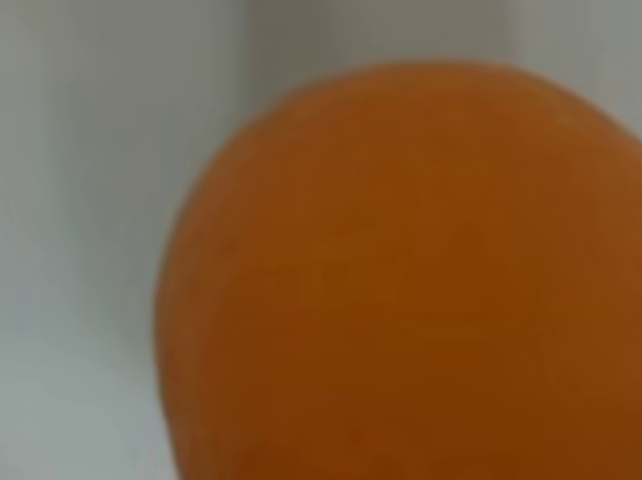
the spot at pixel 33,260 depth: 17.0 cm.
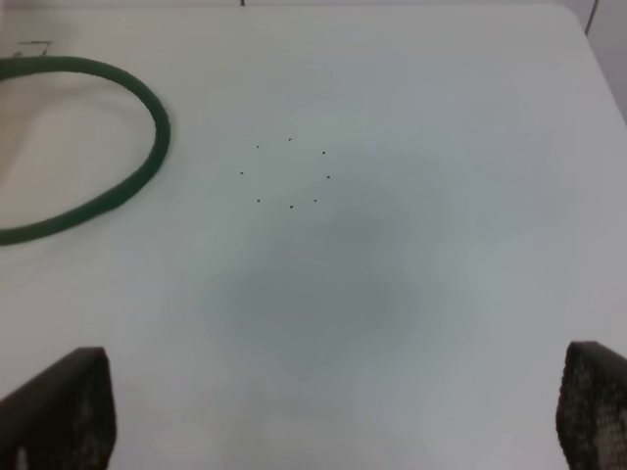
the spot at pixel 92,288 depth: 44.2 cm.
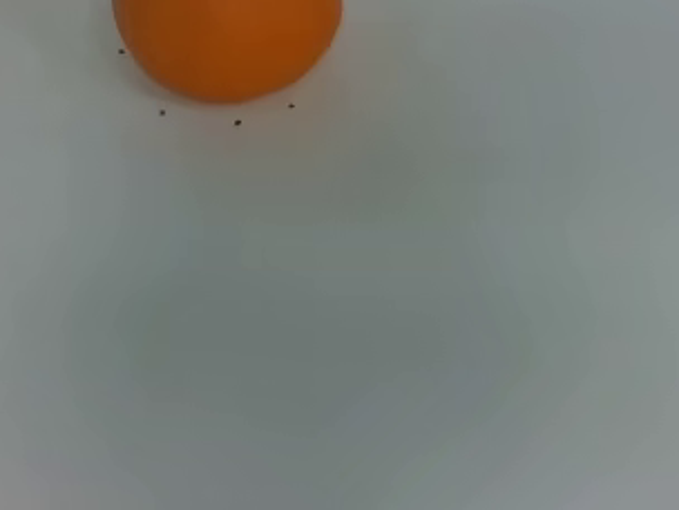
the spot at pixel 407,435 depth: 41.1 cm.
